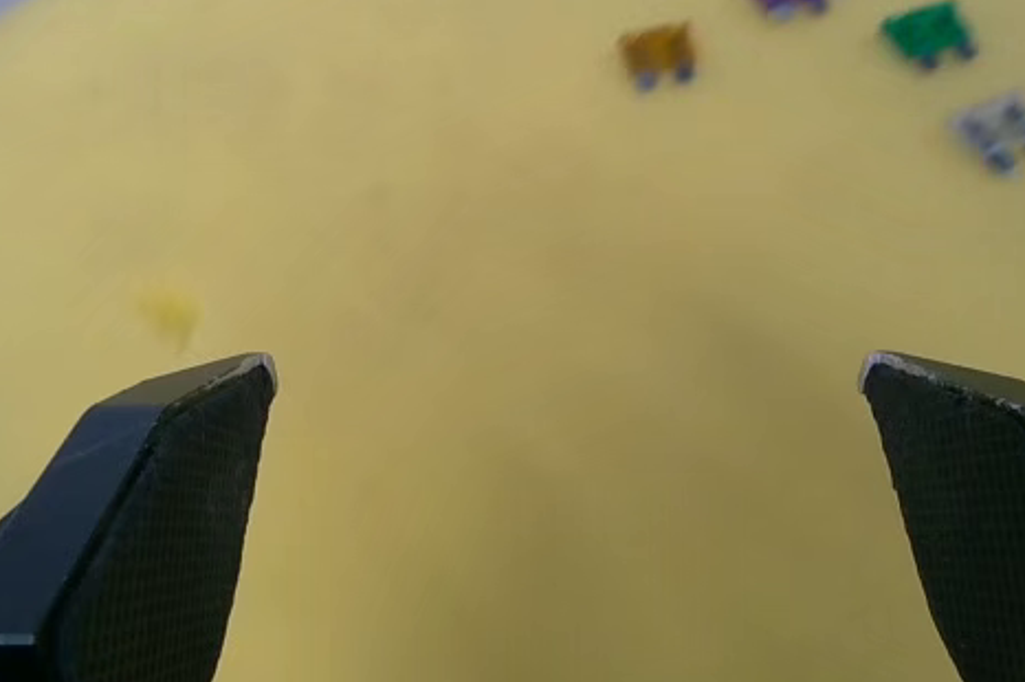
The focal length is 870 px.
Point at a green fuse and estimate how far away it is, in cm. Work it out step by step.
Pixel: (933, 29)
Endpoints: (897, 48), (966, 26)
Size in pixels = √((966 − 897)² + (48 − 26)²) = 72 px
Actual size ≈ 1.8 cm
Distance = focal length × actual size ÷ size in pixels = 870 × 1.8 ÷ 72 = 21.8 cm
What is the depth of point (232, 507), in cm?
8.7
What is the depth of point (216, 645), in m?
0.081
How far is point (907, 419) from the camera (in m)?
0.092
